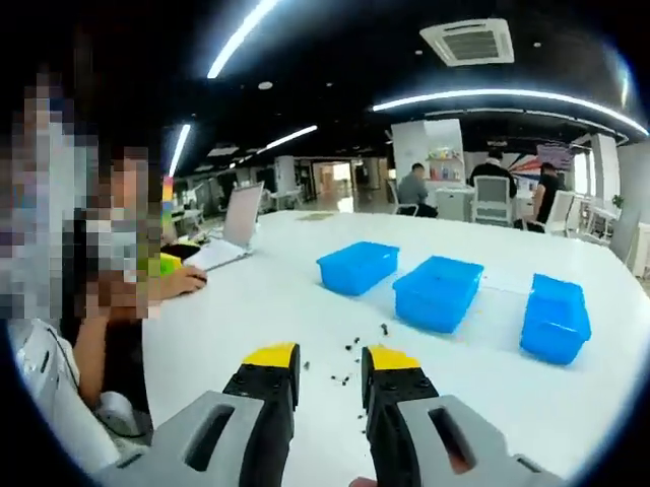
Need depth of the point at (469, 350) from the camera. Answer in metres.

0.221

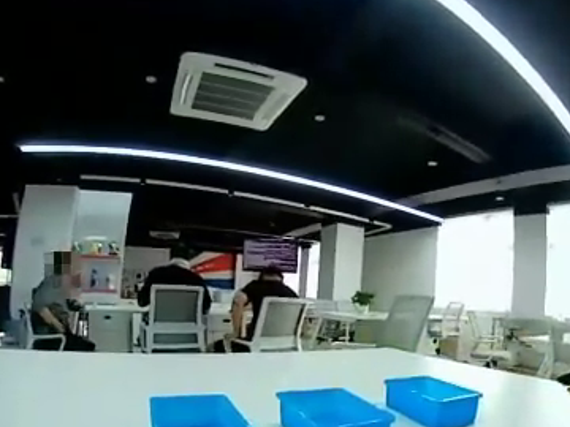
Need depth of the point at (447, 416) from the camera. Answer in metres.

0.426

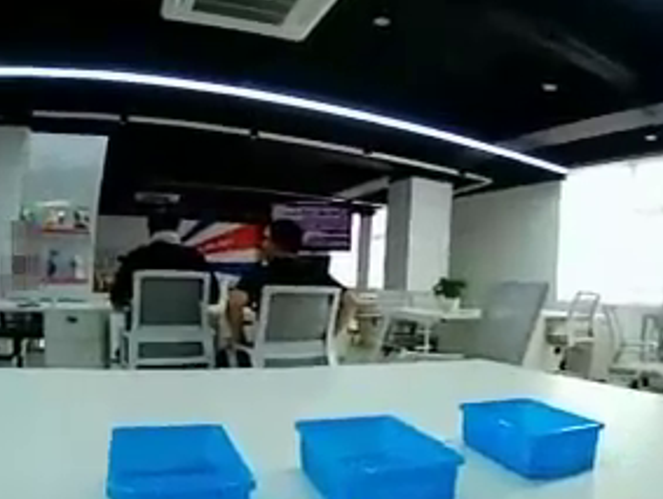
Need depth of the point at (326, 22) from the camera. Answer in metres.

3.022

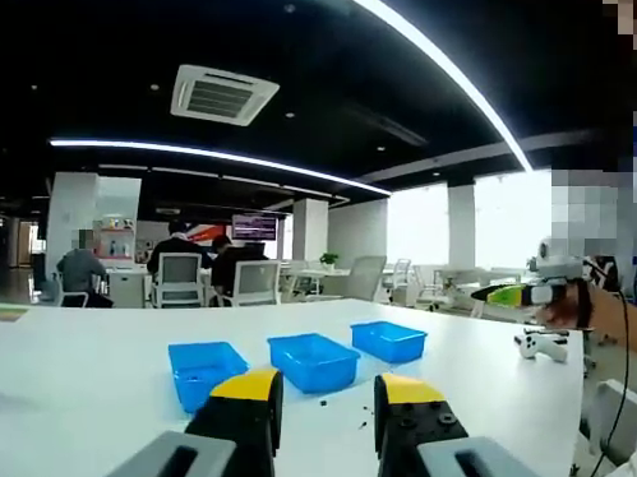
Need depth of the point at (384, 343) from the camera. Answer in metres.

0.549

